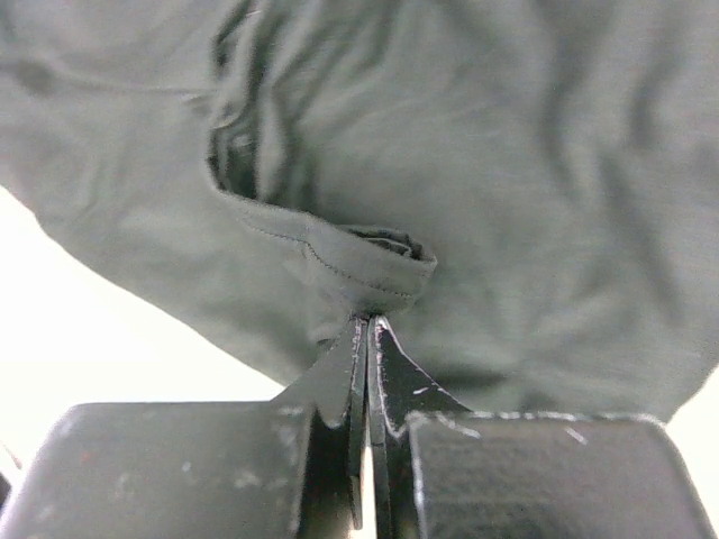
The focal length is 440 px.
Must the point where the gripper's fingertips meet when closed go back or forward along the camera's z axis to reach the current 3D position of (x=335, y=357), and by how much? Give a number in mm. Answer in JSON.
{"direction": "back", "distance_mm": 45}

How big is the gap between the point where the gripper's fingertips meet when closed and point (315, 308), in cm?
4.3

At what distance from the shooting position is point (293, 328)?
193 mm

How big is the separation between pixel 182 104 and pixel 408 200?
0.108m

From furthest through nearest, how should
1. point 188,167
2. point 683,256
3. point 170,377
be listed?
point 170,377 > point 188,167 > point 683,256

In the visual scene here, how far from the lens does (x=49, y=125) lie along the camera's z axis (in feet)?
0.715

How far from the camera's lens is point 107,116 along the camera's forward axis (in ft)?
0.672

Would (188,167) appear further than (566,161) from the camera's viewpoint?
Yes

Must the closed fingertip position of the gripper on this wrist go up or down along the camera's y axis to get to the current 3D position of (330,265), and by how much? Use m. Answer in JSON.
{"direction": "up", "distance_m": 0.021}

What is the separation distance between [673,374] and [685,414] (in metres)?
0.032

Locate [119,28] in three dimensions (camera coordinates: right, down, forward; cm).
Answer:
(-11.1, -10.9, 19.6)

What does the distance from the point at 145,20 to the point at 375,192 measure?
13.1cm

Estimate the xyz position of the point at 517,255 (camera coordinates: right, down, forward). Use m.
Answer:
(0.051, -0.005, 0.147)

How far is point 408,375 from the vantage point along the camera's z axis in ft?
0.305

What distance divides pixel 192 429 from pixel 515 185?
5.39 inches

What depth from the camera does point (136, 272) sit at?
0.705 feet

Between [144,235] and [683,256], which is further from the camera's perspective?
[144,235]

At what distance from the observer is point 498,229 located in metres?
0.150

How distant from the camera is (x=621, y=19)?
0.126 m

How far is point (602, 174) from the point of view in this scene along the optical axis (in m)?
0.135

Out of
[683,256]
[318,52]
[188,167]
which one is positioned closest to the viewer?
[683,256]

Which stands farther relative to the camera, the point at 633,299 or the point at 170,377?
the point at 170,377

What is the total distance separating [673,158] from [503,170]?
48 mm

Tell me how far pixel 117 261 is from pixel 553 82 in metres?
0.207

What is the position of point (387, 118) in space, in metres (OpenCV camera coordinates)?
(0.008, -0.056, 0.162)

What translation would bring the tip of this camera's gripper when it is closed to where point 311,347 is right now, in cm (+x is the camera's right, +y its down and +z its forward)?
(-2.4, 1.4, 4.1)

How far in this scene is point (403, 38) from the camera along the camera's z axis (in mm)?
157
